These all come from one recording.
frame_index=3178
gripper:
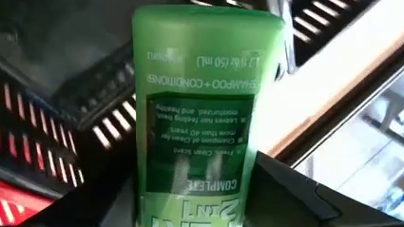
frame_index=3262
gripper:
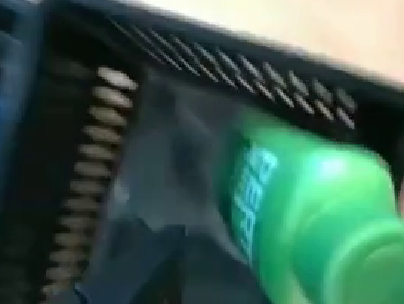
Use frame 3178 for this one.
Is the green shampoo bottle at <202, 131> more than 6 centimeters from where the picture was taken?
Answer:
yes
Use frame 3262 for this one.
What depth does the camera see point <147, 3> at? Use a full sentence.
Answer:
The distance from the camera to point <147, 3> is 19.3 centimeters.
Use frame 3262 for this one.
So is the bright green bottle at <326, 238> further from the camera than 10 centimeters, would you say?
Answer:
no
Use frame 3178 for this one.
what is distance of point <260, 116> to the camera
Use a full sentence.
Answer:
Looking through the camera, point <260, 116> is about 8.3 centimeters away.
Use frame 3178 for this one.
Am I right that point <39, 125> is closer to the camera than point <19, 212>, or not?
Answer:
yes
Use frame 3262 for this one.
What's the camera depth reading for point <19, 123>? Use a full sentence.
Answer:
Seen from the camera, point <19, 123> lies at a depth of 14.9 centimeters.
